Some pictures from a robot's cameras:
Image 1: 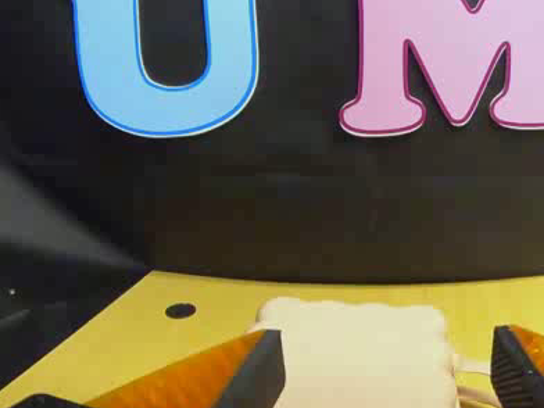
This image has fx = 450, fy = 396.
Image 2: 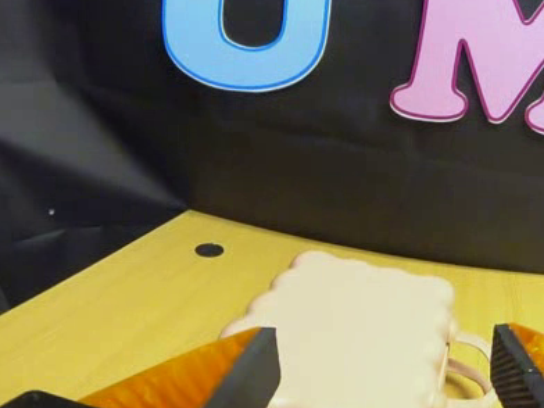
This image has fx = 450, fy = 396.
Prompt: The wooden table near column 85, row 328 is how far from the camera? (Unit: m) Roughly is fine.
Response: About 0.59 meters.

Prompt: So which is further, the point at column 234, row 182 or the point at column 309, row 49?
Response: The point at column 234, row 182.

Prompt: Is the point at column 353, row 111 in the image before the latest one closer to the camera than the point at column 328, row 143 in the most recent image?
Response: Yes.

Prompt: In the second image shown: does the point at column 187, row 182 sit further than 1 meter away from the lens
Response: No.

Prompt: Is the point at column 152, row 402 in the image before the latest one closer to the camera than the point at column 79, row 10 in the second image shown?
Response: Yes.

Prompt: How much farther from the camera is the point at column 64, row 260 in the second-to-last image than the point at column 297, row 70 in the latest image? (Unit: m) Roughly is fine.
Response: 0.16 meters.

